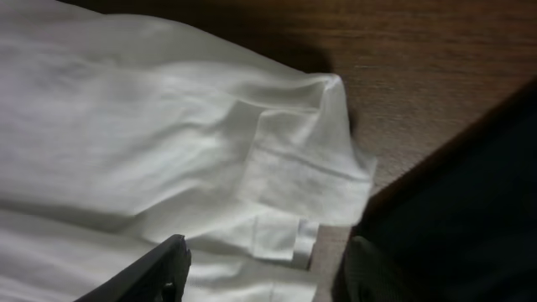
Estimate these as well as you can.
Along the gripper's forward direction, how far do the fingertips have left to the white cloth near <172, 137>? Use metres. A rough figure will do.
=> Looking down the gripper's axis, the fingertips are behind the white cloth near <172, 137> by 0.06 metres.
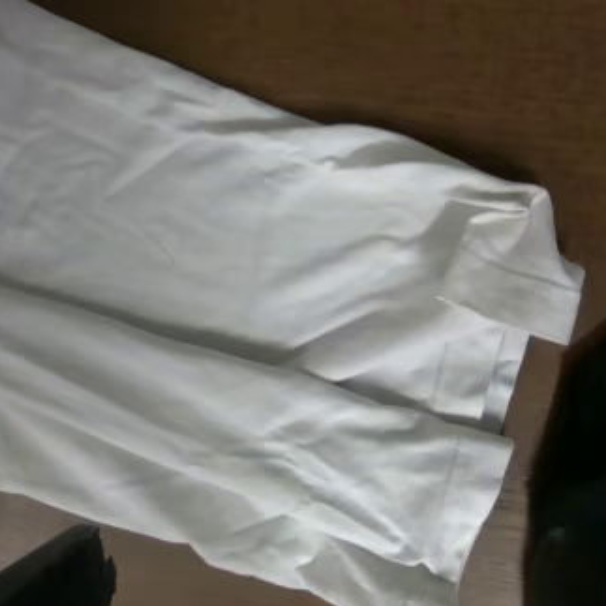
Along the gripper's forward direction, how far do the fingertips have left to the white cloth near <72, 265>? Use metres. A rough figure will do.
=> Looking down the gripper's axis, the fingertips are behind the white cloth near <72, 265> by 0.24 metres.
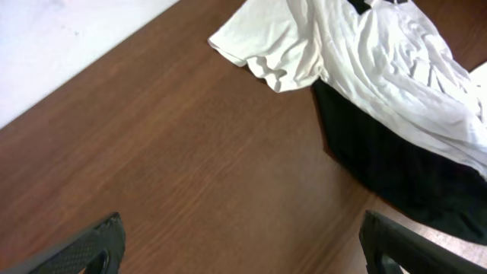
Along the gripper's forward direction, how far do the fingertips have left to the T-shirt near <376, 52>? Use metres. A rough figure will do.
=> Looking down the gripper's axis, the fingertips are behind the T-shirt near <376, 52> by 0.32 metres.
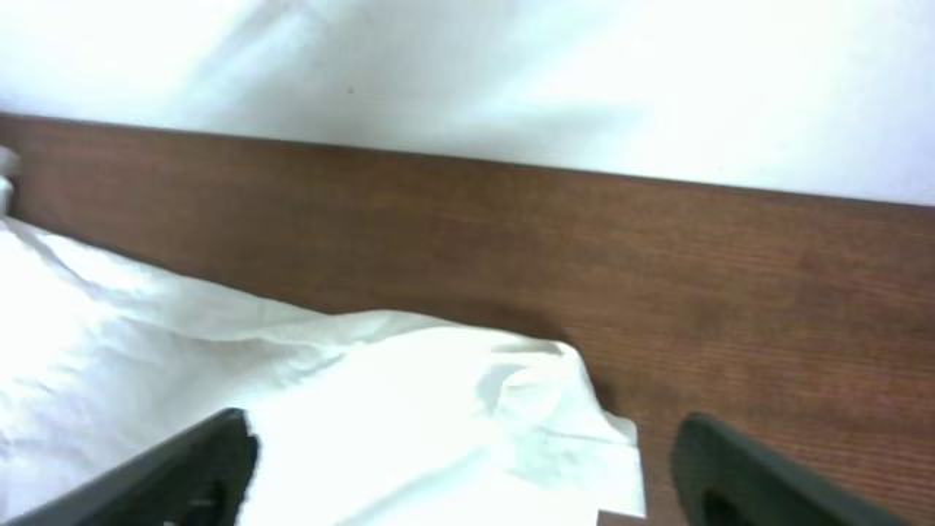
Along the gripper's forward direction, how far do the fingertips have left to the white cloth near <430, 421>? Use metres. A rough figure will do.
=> Looking down the gripper's axis, the fingertips are behind the white cloth near <430, 421> by 0.10 metres.
